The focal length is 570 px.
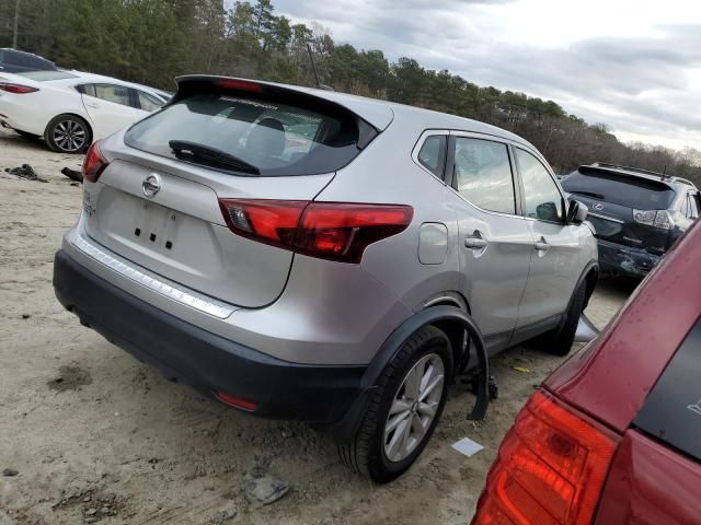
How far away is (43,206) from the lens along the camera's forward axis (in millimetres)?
6559

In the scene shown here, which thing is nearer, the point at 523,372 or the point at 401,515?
the point at 401,515

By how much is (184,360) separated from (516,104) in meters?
75.3

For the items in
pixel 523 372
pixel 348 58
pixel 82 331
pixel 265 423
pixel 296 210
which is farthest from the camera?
pixel 348 58

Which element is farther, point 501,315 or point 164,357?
point 501,315

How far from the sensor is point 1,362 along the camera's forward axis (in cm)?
317

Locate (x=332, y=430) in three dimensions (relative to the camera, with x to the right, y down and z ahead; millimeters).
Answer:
(-74, 692, 2344)

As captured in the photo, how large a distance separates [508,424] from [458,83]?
77328 millimetres

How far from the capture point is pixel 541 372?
14.7ft

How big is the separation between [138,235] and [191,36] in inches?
2844

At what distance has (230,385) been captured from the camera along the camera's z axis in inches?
83.4

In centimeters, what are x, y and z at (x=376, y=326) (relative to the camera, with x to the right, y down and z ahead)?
(10, 26, 230)

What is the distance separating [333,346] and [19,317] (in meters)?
2.61

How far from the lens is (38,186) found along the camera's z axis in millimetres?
7508

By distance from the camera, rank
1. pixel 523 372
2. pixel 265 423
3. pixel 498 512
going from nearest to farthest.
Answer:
pixel 498 512 < pixel 265 423 < pixel 523 372

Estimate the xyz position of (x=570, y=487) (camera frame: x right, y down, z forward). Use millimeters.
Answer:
(441, 452, 1143)

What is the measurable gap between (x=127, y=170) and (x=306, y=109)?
33.4 inches

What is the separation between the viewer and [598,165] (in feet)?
26.0

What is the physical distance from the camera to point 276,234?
2.10 metres

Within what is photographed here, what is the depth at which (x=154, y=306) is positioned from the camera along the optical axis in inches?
92.3

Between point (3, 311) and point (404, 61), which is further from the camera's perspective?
point (404, 61)

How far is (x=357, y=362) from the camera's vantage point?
2279mm

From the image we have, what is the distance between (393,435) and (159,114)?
77.5 inches
